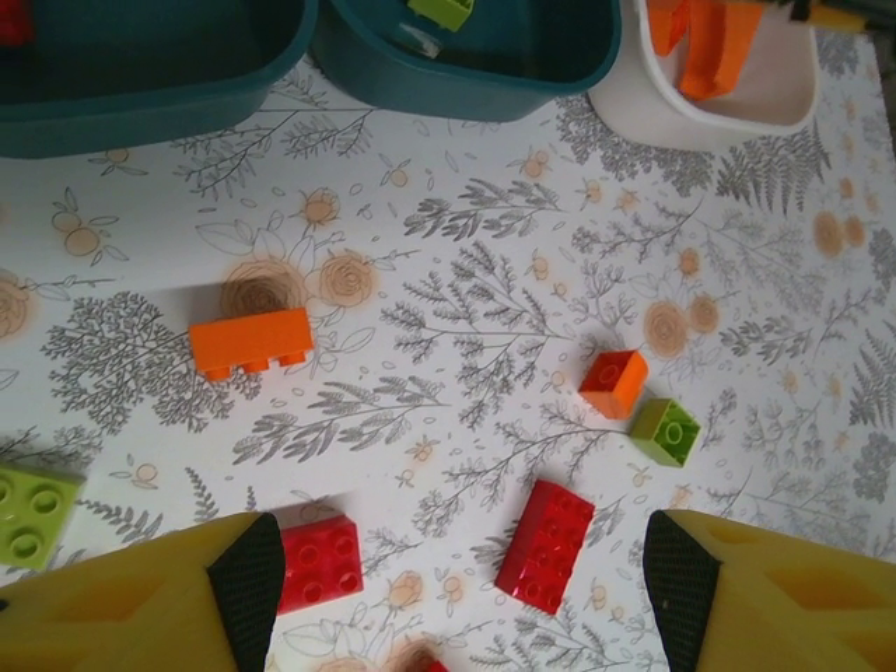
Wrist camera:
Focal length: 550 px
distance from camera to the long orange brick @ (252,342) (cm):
22.6
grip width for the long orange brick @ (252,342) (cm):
2.4
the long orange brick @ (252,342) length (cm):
4.8
